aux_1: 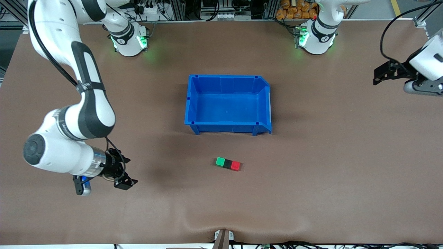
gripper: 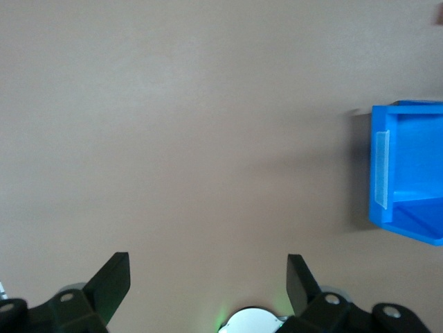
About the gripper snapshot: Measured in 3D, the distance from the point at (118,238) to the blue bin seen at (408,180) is 67.3 cm.
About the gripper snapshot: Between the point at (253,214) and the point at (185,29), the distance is 41.0 cm.
